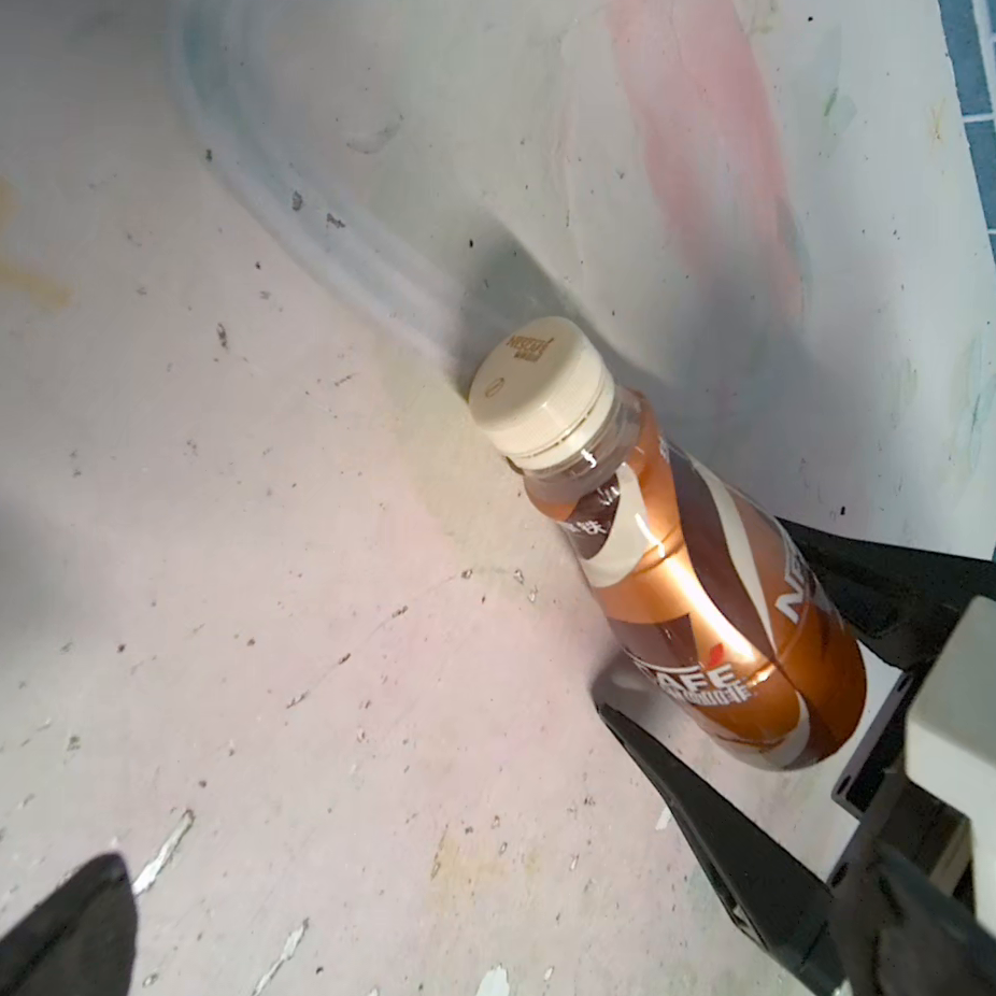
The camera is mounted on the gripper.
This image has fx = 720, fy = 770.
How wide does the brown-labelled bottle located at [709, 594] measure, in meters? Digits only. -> 0.047
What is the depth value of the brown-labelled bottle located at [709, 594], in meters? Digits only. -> 0.187
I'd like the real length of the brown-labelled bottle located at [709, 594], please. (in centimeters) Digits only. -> 14.3
